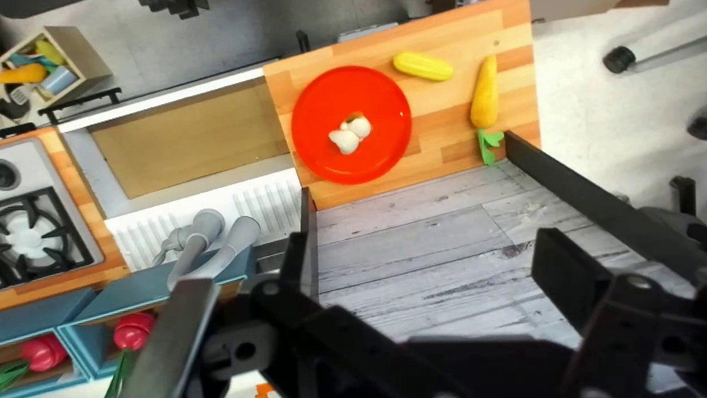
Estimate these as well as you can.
How far back from the lens is the grey plank panel at pixel (409, 238)? The camera is 53.0 cm from the grey plank panel at pixel (409, 238).
Taking the spout at pixel (236, 239) as the reference, how far behind it is point (615, 17) in depth? Point (615, 17) is farther by 65.2 cm.
For this photo, is point (384, 318) or point (594, 168) closer to the camera? I'd say point (384, 318).
